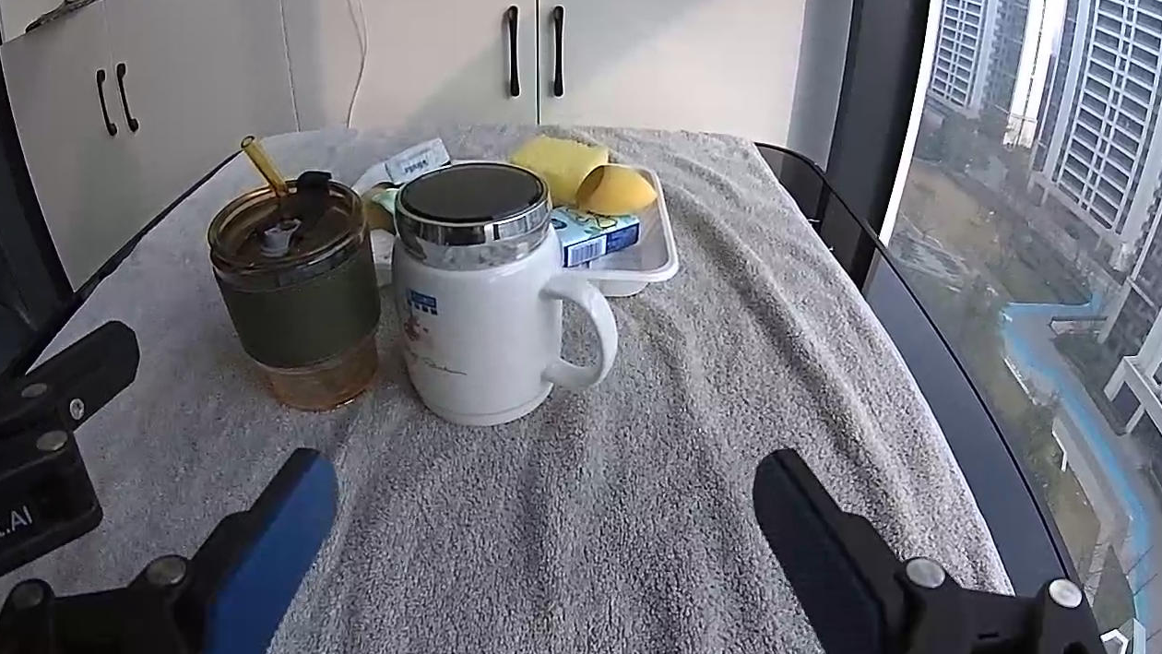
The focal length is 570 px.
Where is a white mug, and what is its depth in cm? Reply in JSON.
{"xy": [482, 331], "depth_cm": 26.3}
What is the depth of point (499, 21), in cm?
71.3
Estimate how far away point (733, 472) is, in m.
0.268
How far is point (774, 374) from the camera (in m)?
0.329
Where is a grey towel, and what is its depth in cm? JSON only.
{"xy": [543, 636], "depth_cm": 20.3}
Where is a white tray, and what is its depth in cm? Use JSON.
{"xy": [635, 278], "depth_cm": 36.3}
